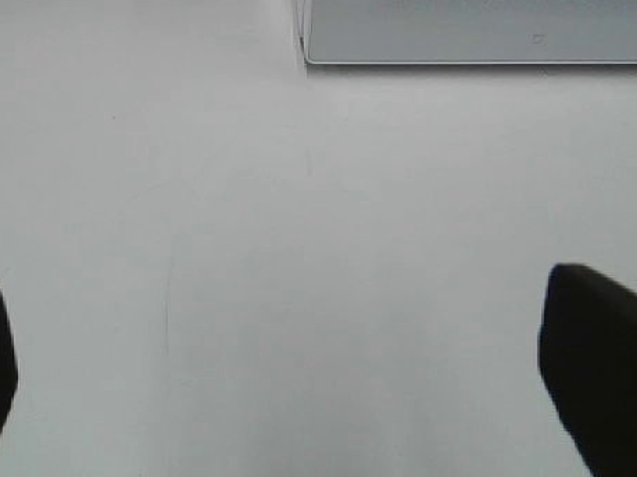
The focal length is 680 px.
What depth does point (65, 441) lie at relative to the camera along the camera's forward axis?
1.163ft

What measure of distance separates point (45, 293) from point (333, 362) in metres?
0.174

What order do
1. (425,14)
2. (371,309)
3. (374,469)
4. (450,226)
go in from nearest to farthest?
(374,469)
(371,309)
(450,226)
(425,14)

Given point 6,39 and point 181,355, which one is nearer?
point 181,355

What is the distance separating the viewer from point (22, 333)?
15.21 inches

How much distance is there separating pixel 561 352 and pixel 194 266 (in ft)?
1.054

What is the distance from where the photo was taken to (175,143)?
47.9 centimetres

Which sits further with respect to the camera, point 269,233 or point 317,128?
point 317,128

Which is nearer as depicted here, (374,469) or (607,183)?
(374,469)

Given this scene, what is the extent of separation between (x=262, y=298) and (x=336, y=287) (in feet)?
0.148

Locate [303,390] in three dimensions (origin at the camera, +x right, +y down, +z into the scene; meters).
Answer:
(-0.009, 0.082, 0.381)

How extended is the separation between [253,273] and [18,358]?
5.49 inches

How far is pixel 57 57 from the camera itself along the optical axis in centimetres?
52.3

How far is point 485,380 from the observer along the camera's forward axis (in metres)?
0.393

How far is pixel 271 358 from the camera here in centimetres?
39.0

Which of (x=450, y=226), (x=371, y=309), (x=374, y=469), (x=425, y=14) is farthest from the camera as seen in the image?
(x=425, y=14)

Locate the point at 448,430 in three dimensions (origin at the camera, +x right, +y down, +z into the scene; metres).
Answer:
(0.068, 0.100, 0.375)

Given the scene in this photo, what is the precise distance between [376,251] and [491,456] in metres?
0.134

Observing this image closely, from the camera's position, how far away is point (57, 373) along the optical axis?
37.5 cm

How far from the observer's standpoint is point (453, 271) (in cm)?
43.3

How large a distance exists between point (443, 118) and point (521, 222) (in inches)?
4.03

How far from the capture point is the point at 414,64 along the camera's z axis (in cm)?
54.2

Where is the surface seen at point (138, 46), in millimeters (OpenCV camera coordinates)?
(-146, -155, 537)
